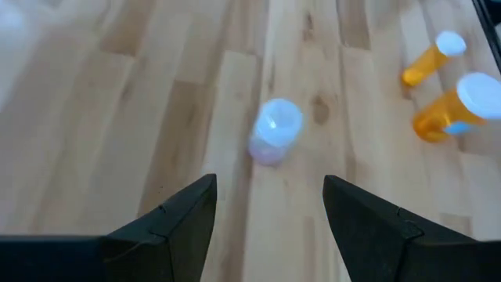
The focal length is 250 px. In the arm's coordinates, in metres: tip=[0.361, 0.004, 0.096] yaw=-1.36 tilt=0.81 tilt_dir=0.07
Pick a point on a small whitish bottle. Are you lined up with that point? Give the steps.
Small whitish bottle: at (279, 122)
Going straight down, the gripper lands at: (245, 224)
Gap right in the picture ≈ 0.016 m
Gap up in the picture ≈ 0.063 m
Picture right, in the arm's axes = (cos(yaw), sin(yaw)) = (cos(-1.36), sin(-1.36)) = (0.209, -0.978)
Picture up, in the arm's axes = (-sin(yaw), cos(yaw)) = (0.978, 0.209)
Move = gap right × picture right + gap up × picture up = 0.016 × (0.209, -0.978) + 0.063 × (0.978, 0.209) = (0.065, -0.002) m
Target = tip + move = (0.361, 0.004) + (0.065, -0.002) = (0.426, 0.002) m
Distance to move = √(0.065² + (-0.002)²) = 0.065 m
Lined up (within 0.02 m)? 0.065 ≥ 0.02, so no
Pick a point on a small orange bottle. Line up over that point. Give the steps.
Small orange bottle: at (462, 110)
Going straight down, the gripper lands at: (245, 224)
Gap right in the picture ≈ 0.184 m
Gap up in the picture ≈ 0.092 m
Picture right, in the arm's axes = (cos(yaw), sin(yaw)) = (cos(-1.36), sin(-1.36)) = (0.209, -0.978)
Picture up, in the arm's axes = (-sin(yaw), cos(yaw)) = (0.978, 0.209)
Move = gap right × picture right + gap up × picture up = 0.184 × (0.209, -0.978) + 0.092 × (0.978, 0.209) = (0.128, -0.161) m
Target = tip + move = (0.361, 0.004) + (0.128, -0.161) = (0.489, -0.157) m
Distance to move = √(0.128² + (-0.161)²) = 0.206 m
Lined up already (within 0.02 m)? 0.206 ≥ 0.02, so no
